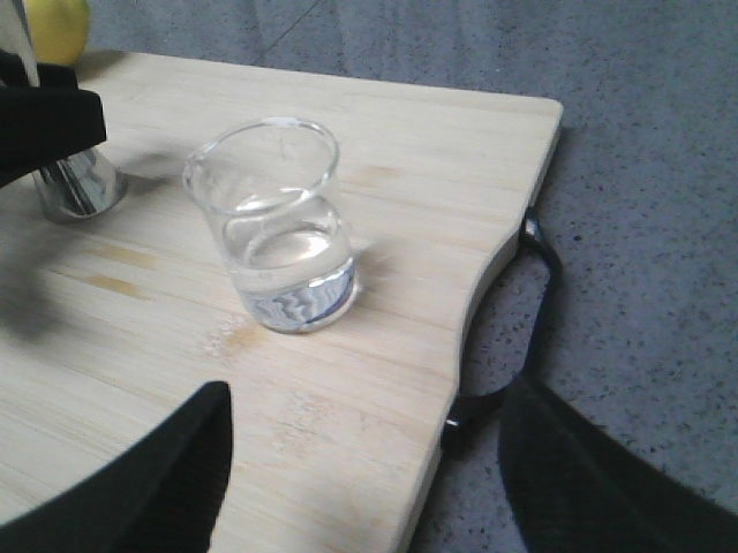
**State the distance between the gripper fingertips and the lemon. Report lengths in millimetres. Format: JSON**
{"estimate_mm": 346}

